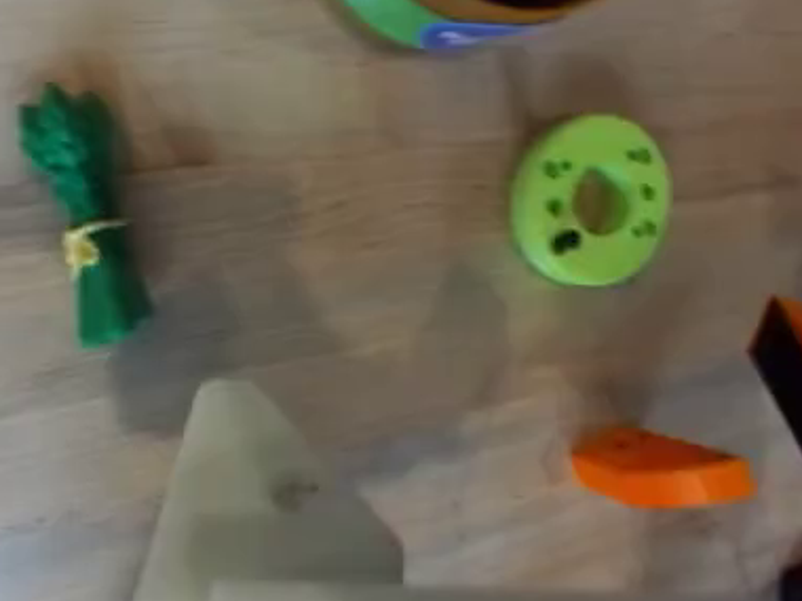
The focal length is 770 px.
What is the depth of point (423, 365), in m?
0.389
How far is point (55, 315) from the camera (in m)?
0.326
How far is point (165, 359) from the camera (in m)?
0.342
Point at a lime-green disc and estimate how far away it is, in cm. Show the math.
Position in the image: (587, 254)
Edges: (590, 117), (590, 285)
Apparent span = 285 - 117 = 168 px
Actual span ≈ 8.9 cm
Depth = focal length * actual span / apparent span = 770 * 8.9 / 168 = 40.8 cm
